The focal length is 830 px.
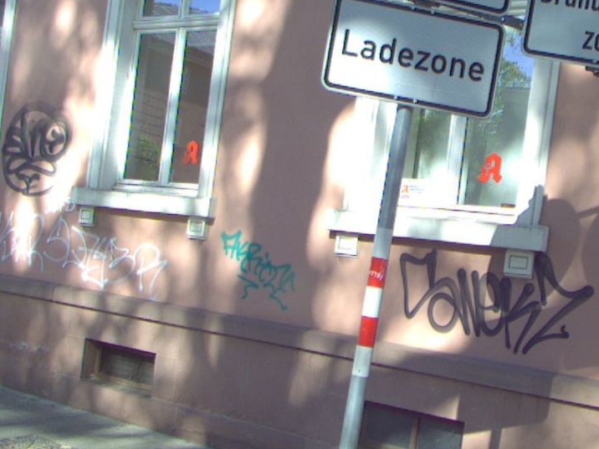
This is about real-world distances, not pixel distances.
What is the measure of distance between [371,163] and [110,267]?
7.89 ft

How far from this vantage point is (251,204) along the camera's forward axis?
584 centimetres

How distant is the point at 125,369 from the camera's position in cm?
651

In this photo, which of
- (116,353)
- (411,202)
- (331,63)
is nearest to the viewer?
(331,63)

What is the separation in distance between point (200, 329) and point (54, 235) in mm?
1826

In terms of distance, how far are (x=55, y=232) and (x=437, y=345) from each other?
11.7 feet

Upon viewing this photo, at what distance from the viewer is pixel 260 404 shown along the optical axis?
18.0 feet

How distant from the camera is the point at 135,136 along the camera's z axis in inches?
277

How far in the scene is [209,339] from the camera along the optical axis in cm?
583

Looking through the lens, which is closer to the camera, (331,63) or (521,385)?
(331,63)

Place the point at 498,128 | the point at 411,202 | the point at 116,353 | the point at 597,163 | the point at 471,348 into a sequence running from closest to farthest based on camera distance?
1. the point at 498,128
2. the point at 597,163
3. the point at 471,348
4. the point at 411,202
5. the point at 116,353

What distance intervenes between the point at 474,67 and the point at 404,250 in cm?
248

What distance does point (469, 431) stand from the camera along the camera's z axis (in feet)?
15.0

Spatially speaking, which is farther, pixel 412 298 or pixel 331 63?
pixel 412 298

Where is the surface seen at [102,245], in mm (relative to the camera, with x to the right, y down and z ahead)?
(-1517, 171, 6686)

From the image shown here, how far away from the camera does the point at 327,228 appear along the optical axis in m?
5.39

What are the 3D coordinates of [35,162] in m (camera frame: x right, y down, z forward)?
(-2.18, -0.48, 7.26)

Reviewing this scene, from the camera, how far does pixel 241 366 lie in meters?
5.61

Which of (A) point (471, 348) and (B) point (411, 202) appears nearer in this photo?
(A) point (471, 348)

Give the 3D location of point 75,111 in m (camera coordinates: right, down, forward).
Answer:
(-1.78, -0.86, 7.03)

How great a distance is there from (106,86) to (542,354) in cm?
411

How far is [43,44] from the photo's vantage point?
290 inches

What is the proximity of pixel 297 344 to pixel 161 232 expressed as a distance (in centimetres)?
156
